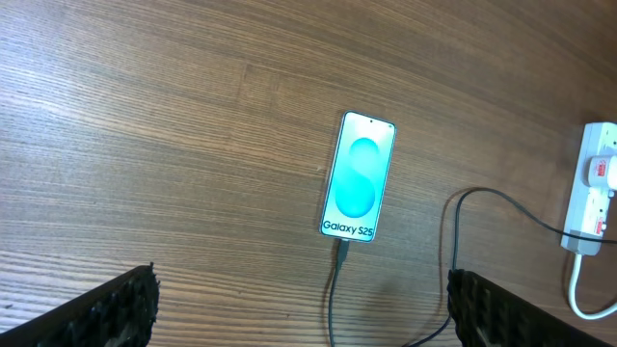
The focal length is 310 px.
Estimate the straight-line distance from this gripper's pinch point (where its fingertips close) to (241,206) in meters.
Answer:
0.250

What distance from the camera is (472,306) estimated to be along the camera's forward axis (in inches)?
3.39

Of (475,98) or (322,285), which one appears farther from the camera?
(475,98)

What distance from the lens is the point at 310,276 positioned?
0.362 m

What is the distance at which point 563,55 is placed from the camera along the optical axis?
1.571ft

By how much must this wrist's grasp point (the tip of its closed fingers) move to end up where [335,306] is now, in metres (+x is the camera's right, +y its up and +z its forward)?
(0.032, -0.124, 0.278)

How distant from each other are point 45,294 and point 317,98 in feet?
1.073

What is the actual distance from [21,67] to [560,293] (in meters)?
0.748

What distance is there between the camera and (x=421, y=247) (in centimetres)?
40.9

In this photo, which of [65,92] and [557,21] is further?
[557,21]

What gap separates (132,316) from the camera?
83 mm

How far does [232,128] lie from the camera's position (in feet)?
1.080

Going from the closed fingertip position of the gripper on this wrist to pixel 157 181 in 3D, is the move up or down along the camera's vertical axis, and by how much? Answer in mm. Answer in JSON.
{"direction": "up", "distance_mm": 26}

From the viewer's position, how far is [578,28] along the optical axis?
48.7 centimetres

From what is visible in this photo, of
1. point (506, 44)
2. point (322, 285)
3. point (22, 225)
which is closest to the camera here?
point (22, 225)

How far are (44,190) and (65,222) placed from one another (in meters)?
0.033

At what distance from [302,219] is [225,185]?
0.094m

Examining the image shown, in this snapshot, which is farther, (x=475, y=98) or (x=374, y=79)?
(x=475, y=98)

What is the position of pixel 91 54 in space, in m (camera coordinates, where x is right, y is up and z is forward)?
(-0.203, 0.112, 0.287)

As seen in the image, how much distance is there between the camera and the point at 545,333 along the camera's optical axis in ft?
0.198

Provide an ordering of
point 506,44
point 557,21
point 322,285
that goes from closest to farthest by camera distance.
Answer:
point 322,285, point 506,44, point 557,21

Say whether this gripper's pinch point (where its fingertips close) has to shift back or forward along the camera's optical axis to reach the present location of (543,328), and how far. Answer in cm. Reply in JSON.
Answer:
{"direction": "back", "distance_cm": 3.4}

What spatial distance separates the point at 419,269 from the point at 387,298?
0.192 feet

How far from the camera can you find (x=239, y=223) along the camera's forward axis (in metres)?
0.335

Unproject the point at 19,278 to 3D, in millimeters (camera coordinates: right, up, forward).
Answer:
(-259, -93, 277)

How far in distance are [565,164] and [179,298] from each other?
581 millimetres

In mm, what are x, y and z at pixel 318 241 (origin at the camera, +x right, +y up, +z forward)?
(11, -78, 364)
